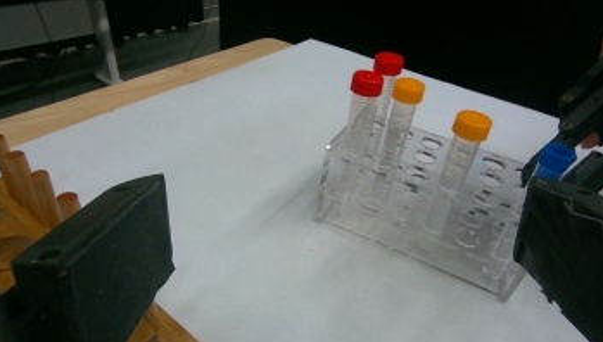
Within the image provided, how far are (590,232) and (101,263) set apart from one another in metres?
0.089

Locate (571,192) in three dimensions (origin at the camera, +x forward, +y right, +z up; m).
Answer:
(0.077, 0.057, -0.005)

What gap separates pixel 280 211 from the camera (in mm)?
318

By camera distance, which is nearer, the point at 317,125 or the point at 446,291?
the point at 446,291

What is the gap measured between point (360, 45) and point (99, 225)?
127.1 centimetres

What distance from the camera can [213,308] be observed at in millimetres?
239

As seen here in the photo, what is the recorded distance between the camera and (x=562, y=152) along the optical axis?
0.207 metres

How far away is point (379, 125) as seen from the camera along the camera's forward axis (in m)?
0.299

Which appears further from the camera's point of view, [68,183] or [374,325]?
[68,183]

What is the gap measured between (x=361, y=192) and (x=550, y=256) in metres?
0.199

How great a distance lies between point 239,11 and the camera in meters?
1.523

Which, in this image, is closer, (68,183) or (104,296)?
(104,296)

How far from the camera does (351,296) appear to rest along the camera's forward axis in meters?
0.256

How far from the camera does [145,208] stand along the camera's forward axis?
8.0cm

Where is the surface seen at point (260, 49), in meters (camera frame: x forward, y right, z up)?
(0.684, -0.074, 0.220)

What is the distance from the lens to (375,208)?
279 millimetres

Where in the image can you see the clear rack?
[425, 221]

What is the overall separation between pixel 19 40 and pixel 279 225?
5.499 feet
